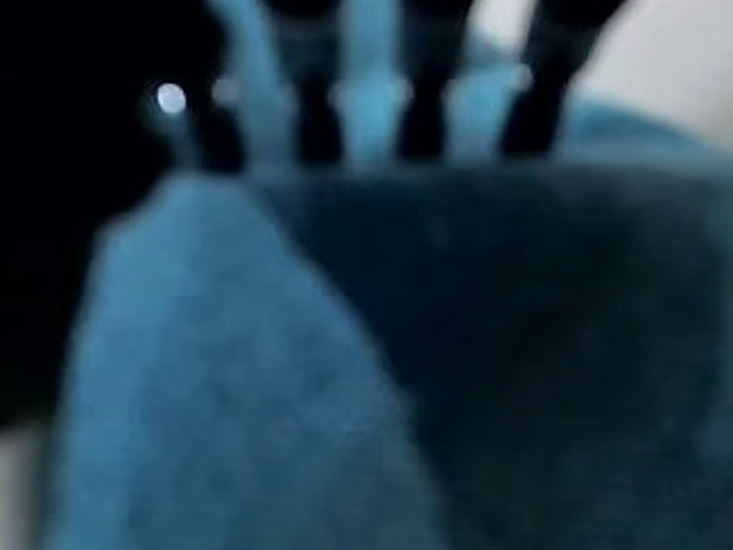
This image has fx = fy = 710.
I'm checking: the point at (292, 32) further than 20 cm from the camera?
Nope.
How far does the point at (367, 107) sit from the point at (704, 272)? Round it. Tell me briefly.
They're about 5 cm apart.
Nearer to camera: the point at (46, 456), or the point at (367, 107)? Tell me briefly.
That's the point at (46, 456).
